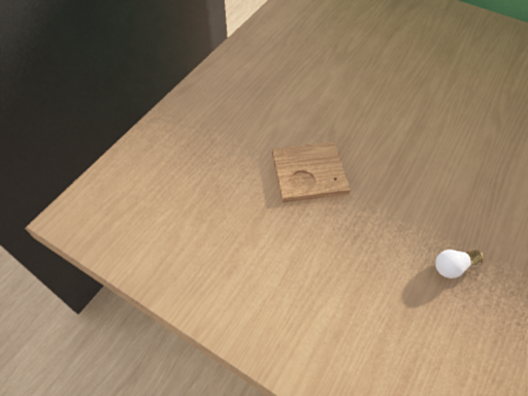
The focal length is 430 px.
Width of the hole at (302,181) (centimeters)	3.4
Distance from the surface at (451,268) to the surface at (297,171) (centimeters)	21.9
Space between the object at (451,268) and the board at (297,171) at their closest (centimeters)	13.1
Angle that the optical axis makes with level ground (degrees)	57
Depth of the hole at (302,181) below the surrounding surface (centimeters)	0.5
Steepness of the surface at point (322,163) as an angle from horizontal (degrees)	0
